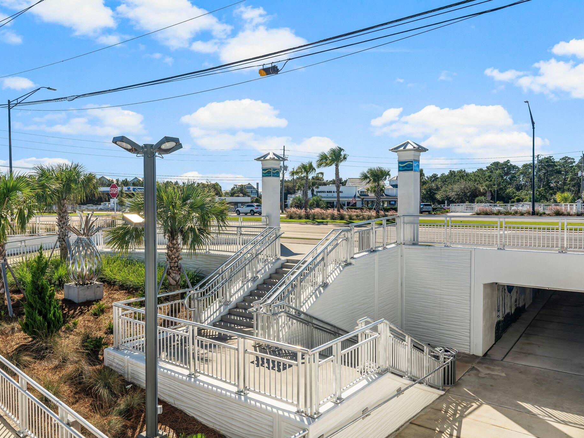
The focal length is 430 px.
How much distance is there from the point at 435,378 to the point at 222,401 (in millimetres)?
5832

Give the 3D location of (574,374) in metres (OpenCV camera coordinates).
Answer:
(7.70, 4.24, 11.99)

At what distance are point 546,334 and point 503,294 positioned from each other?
6.61ft

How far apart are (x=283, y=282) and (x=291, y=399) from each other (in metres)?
4.61

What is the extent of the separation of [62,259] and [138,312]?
727cm

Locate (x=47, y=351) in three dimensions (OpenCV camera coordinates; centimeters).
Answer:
(-523, 283, 914)

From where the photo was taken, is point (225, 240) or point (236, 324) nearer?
point (236, 324)

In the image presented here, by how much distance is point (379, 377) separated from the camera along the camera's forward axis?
7.64 metres

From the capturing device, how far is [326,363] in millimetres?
6692

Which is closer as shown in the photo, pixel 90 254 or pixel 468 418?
pixel 468 418

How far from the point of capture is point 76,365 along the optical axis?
864cm

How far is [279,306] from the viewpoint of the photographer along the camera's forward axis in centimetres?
915

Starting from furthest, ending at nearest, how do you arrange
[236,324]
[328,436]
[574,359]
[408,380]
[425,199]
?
1. [425,199]
2. [574,359]
3. [236,324]
4. [408,380]
5. [328,436]

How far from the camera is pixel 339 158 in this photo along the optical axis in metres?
45.3

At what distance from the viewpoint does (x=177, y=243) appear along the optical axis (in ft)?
38.4

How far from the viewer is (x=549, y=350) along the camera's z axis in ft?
46.1

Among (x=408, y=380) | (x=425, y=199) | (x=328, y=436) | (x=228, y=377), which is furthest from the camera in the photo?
(x=425, y=199)

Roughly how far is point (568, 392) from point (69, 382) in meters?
11.4

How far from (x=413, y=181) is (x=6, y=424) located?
497 inches

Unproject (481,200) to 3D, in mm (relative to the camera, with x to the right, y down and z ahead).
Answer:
(27400, -2692, 63523)

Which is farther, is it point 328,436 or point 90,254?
point 90,254

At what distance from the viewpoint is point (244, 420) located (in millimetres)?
6608

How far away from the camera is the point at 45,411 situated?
543cm
